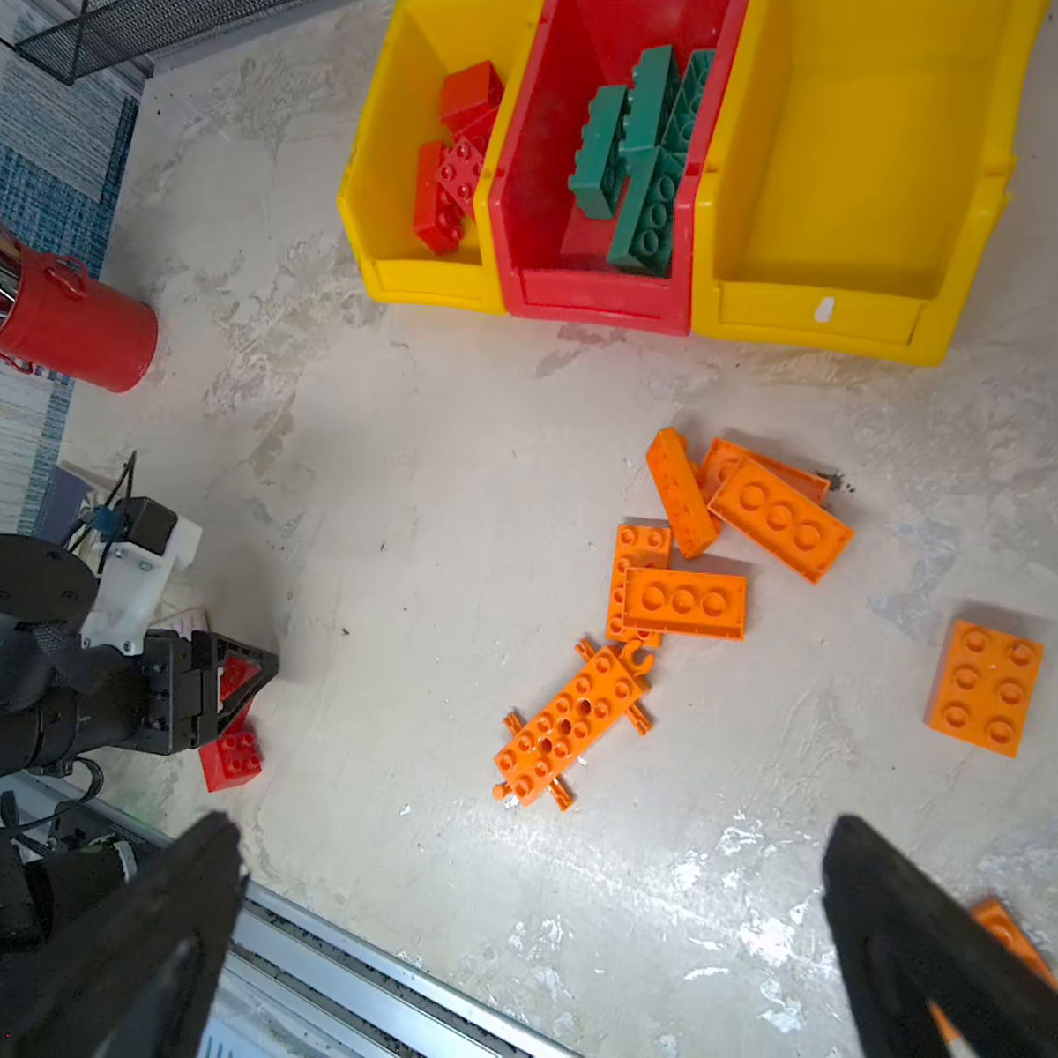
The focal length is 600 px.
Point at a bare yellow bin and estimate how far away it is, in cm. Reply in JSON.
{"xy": [861, 160], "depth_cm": 33.0}
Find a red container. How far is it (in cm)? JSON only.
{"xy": [562, 280], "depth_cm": 35.2}
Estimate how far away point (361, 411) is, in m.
0.464
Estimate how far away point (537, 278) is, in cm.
35.9
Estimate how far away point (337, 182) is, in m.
0.517
